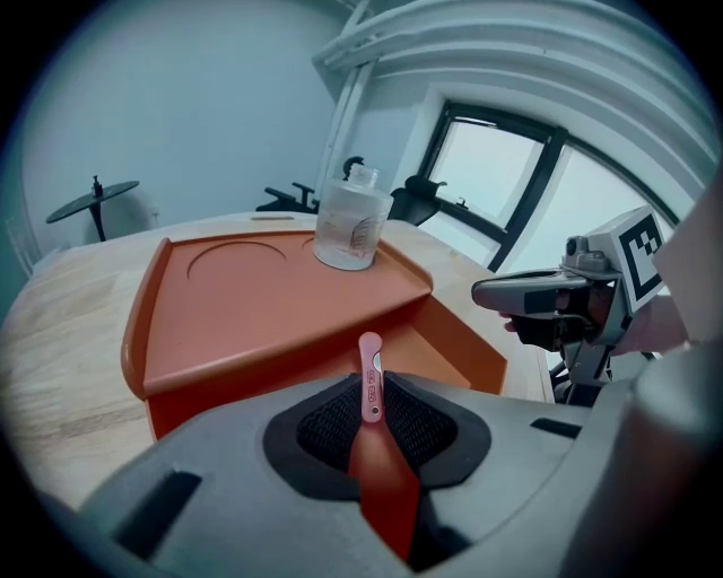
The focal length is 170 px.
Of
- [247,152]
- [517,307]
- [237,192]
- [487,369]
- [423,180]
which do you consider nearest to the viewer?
[517,307]

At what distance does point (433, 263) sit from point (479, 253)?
970 mm

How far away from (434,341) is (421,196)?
1.100m

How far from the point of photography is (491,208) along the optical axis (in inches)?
39.79

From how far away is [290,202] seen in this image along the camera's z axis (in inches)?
44.84

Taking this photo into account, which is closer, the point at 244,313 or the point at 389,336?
the point at 244,313

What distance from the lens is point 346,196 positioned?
0.403 feet

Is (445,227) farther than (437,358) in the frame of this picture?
Yes

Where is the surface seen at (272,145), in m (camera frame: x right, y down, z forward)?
(-0.894, -1.386, 1.226)

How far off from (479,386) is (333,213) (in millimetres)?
231

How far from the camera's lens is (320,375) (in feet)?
0.422

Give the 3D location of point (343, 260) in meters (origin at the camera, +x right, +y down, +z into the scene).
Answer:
(-0.020, -0.026, 0.152)

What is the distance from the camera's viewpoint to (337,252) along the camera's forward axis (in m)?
0.148

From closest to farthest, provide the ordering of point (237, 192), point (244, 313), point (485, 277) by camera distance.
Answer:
point (244, 313) → point (485, 277) → point (237, 192)

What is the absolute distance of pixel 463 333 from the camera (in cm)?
16.8

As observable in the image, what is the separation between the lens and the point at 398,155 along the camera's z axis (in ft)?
3.622

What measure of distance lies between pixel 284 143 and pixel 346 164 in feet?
2.908

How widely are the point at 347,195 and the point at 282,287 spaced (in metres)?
0.084

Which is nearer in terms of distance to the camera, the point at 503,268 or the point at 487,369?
the point at 487,369

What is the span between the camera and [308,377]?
12.4cm

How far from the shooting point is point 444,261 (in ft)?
1.728

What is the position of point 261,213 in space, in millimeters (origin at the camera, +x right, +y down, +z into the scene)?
(-283, -204, 398)

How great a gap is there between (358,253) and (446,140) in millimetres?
1658
